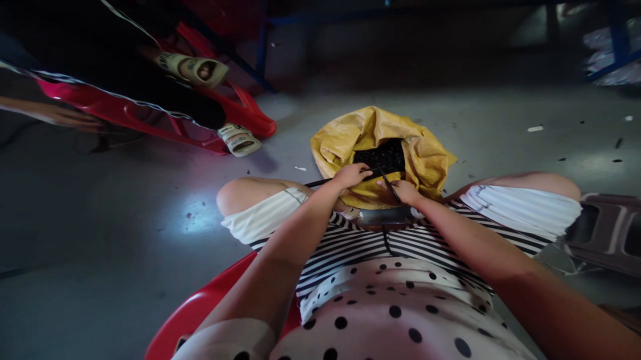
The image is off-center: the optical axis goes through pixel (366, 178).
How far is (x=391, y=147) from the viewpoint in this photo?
0.65 m

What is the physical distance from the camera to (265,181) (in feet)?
1.25

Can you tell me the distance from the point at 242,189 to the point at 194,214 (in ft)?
3.28

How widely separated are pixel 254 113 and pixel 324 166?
1.777ft

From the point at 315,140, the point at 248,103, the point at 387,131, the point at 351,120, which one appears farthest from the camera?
the point at 248,103

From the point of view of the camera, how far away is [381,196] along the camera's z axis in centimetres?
55.0

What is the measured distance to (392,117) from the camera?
1.592 ft

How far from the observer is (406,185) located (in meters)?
0.42

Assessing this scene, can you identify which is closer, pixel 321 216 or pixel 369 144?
pixel 321 216

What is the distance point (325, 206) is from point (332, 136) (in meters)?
0.42

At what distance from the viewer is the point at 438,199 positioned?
0.51 metres

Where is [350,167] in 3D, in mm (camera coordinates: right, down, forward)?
(-42, -37, 413)

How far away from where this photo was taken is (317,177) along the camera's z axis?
882 millimetres

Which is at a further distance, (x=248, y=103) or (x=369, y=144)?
(x=248, y=103)

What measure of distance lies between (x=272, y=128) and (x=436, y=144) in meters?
0.89

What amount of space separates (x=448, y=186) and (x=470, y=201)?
511 mm

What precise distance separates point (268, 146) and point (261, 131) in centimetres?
11.6

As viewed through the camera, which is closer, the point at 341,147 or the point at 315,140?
the point at 341,147

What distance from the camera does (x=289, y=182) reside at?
438 mm

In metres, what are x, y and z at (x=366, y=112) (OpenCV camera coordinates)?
(0.000, -0.284, 0.519)

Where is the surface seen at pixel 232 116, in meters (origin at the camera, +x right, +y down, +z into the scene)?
(-0.575, -0.349, 0.680)

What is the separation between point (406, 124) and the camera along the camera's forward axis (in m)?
0.47

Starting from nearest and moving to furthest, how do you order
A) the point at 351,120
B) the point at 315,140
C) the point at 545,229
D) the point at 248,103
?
the point at 545,229 < the point at 351,120 < the point at 315,140 < the point at 248,103
